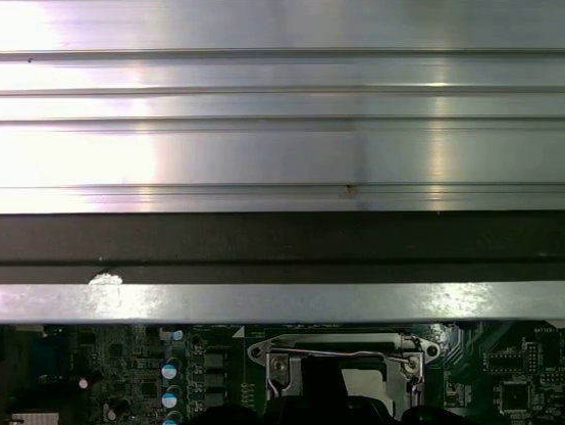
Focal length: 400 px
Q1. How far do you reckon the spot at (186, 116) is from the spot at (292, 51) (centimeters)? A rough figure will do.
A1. approx. 7 cm

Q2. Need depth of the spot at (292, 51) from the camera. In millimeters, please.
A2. approx. 238 mm

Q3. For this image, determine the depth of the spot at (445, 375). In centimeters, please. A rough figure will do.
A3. approx. 21 cm

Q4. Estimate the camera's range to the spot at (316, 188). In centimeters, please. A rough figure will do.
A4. approx. 24 cm

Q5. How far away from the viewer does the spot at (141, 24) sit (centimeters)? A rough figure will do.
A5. approx. 24 cm

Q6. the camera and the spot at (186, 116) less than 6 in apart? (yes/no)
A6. no

